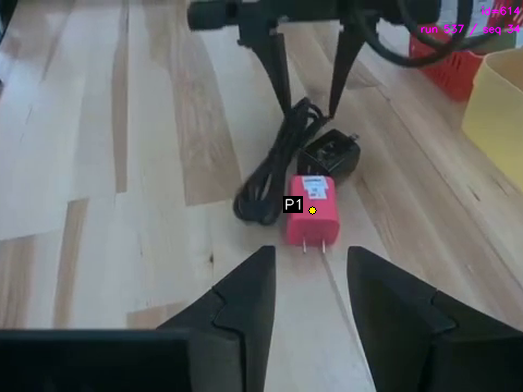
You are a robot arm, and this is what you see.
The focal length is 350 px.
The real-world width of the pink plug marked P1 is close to three centimetres.
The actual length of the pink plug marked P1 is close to five centimetres.
